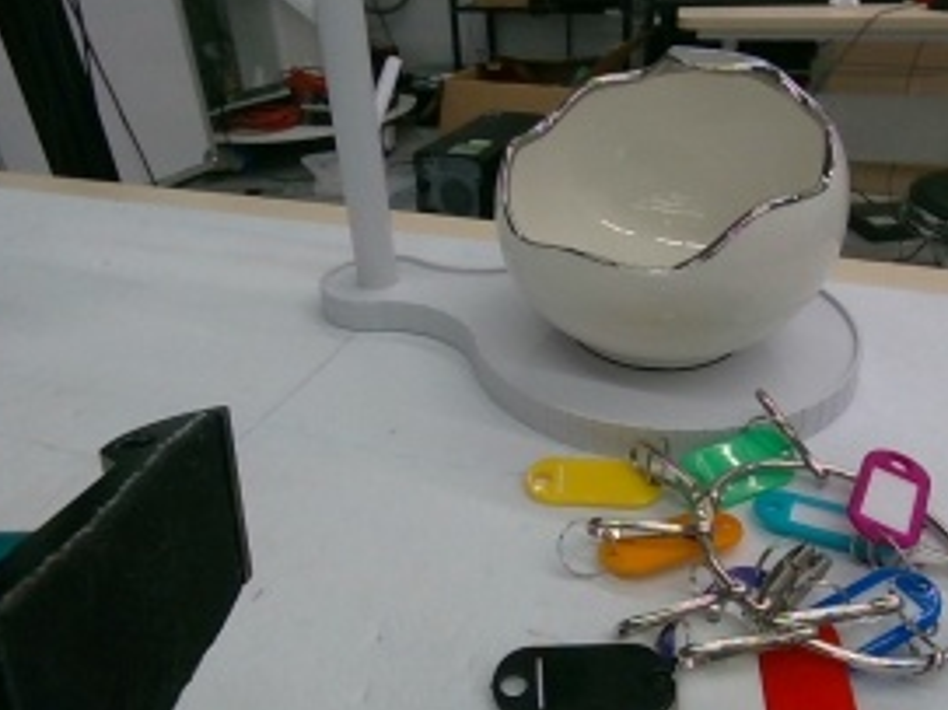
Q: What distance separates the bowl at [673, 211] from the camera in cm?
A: 34.0 cm
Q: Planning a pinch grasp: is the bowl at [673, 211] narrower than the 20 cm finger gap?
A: Yes
